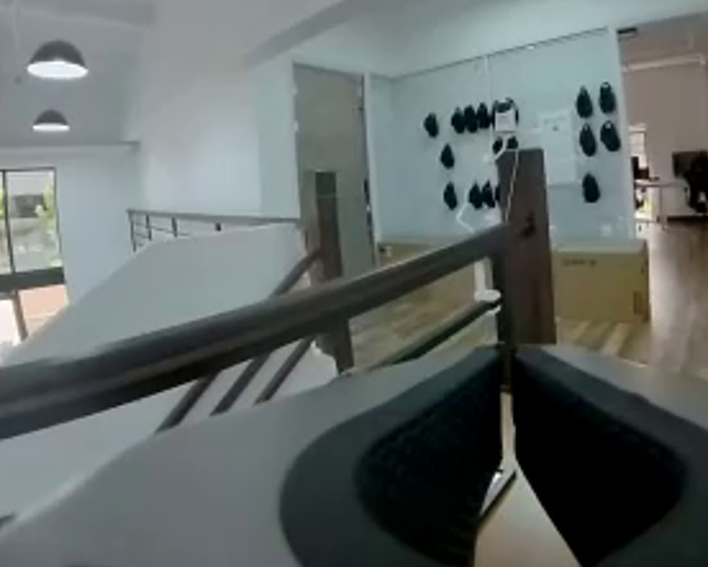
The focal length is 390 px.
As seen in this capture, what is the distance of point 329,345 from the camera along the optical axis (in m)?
2.617

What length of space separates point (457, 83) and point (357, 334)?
8.096 ft

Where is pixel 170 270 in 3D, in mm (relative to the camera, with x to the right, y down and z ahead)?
(-898, -30, 2004)

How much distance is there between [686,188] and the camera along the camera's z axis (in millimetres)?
4124

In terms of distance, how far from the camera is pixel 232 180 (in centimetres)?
355.0

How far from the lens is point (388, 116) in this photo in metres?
3.946

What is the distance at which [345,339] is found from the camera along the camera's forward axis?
2592 millimetres

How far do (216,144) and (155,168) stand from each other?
210.2cm

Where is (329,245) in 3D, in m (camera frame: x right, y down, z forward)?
(-0.148, -0.226, 2.424)

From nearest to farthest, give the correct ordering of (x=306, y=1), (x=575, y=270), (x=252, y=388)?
1. (x=306, y=1)
2. (x=252, y=388)
3. (x=575, y=270)

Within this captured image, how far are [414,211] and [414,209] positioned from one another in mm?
28

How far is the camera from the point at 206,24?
2.940 metres

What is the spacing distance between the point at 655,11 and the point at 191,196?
484.0cm

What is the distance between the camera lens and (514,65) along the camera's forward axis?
2.807 metres

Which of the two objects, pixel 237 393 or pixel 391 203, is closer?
pixel 237 393

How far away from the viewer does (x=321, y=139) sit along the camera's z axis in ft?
11.886

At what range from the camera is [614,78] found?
2.213 meters

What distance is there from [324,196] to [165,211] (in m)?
3.620

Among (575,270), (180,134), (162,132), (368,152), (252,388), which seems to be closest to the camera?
(252,388)

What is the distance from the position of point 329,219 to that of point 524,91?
6.709 feet

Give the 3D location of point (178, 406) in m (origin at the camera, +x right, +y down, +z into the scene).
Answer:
(-0.874, 0.622, 2.050)

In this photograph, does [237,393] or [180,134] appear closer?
[237,393]

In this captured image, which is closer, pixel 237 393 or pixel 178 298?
pixel 178 298
